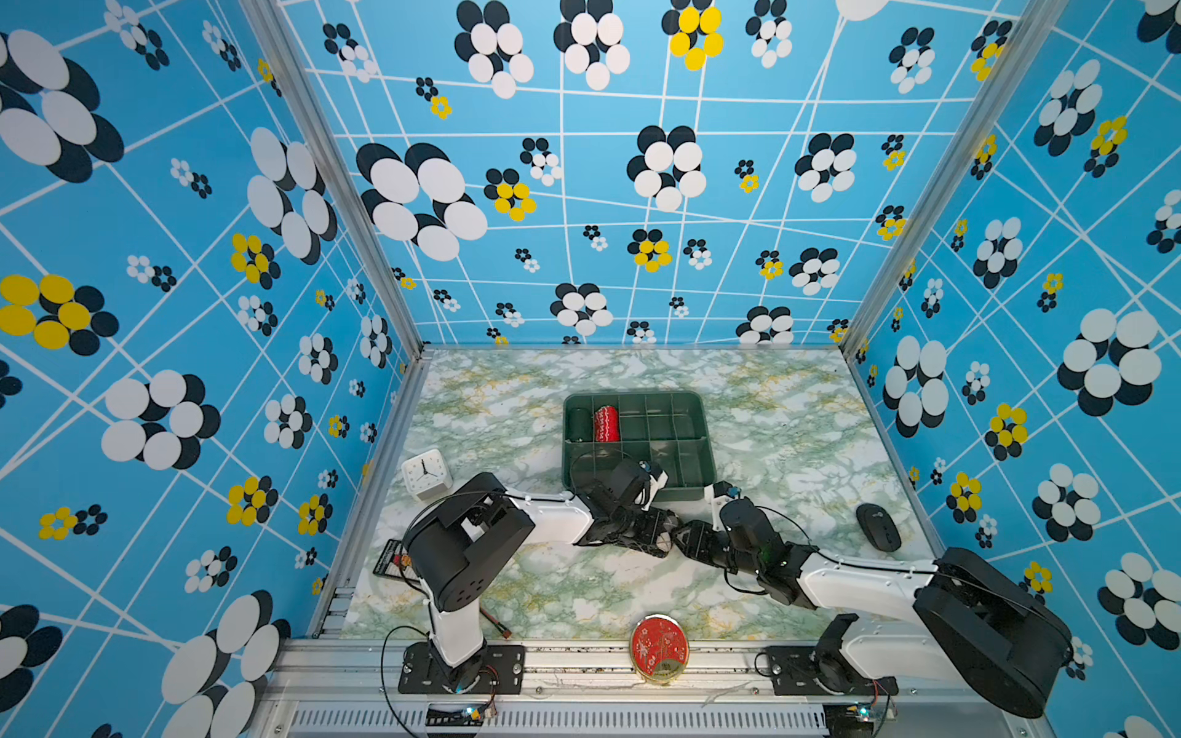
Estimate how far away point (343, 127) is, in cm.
83.8
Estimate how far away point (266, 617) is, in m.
0.738
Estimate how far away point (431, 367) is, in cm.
118.9
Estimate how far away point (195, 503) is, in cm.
61.5
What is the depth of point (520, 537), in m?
0.489
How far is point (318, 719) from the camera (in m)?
0.715
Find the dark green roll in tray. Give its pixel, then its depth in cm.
(579, 422), 100.7 cm
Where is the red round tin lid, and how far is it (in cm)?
(660, 645), 74.5 cm
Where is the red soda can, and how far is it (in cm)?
(607, 419), 100.6 cm
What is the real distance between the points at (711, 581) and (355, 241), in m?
1.009
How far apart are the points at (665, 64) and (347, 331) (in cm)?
83.3
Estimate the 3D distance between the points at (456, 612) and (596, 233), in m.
0.800
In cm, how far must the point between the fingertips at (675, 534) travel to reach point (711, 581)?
10.6
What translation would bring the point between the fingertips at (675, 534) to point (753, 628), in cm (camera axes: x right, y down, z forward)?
12.3, 13.9, -8.2
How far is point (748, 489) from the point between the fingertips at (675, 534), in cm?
20.4
